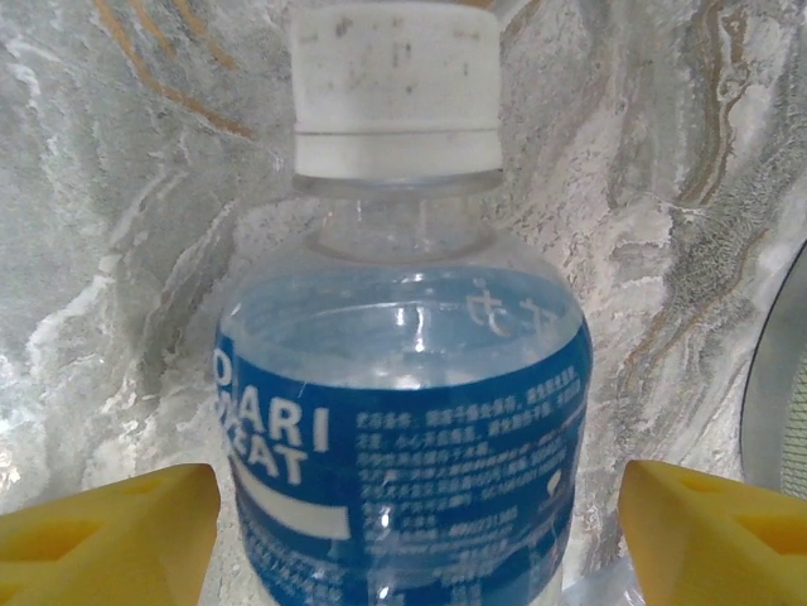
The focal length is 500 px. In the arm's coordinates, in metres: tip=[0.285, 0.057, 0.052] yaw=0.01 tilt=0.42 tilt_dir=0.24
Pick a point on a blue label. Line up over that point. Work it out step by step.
Blue label: at (424, 498)
Where the gripper would land: (416, 490)
Offset right in the picture: about -0.008 m
Offset up in the picture: about 0.018 m
Picture right, in the arm's axes = (cos(yaw), sin(yaw)) = (cos(0.01), sin(0.01)) = (1.000, 0.010)
Picture up, in the arm's axes = (-sin(yaw), cos(yaw)) = (-0.010, 1.000)
Move = offset right * picture right + offset up * picture up = -0.008 * (1.000, 0.010) + 0.018 * (-0.010, 1.000) = (-0.008, 0.018) m
Goal = tip + move = (0.285, 0.057) + (-0.008, 0.018) = (0.277, 0.075) m
Distance to move = sqrt((-0.008)^2 + 0.018^2) = 0.01970 m
Lined up before moving (within 0.02 m)? 0.01970 < 0.02, so yes
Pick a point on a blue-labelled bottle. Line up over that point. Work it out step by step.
Blue-labelled bottle: at (401, 356)
Where the gripper would land: (416, 490)
Offset right in the picture: about -0.007 m
Offset up in the picture: about 0.035 m
Picture right, in the arm's axes = (cos(yaw), sin(yaw)) = (cos(0.01), sin(0.01)) = (1.000, 0.010)
Picture up, in the arm's axes = (-sin(yaw), cos(yaw)) = (-0.010, 1.000)
Move = offset right * picture right + offset up * picture up = -0.007 * (1.000, 0.010) + 0.035 * (-0.010, 1.000) = (-0.007, 0.035) m
Goal = tip + move = (0.285, 0.057) + (-0.007, 0.035) = (0.278, 0.092) m
Distance to move = sqrt((-0.007)^2 + 0.035^2) = 0.036 m
Lined up before moving (within 0.02 m)? 0.036 >= 0.02, so no
